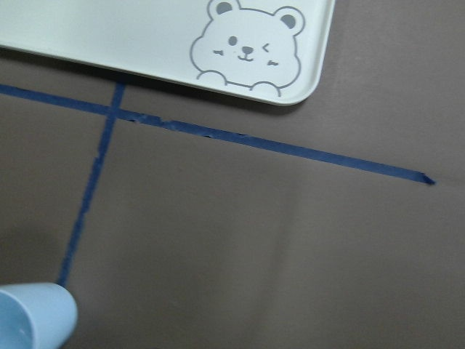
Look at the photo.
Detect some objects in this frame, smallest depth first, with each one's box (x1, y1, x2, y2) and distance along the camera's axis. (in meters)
light blue cup: [0, 283, 77, 349], 0.244 m
blue tape: [118, 110, 436, 185], 0.328 m
blue tape: [57, 84, 125, 286], 0.331 m
blue tape: [0, 84, 110, 115], 0.336 m
white bear tray: [0, 0, 336, 105], 0.341 m

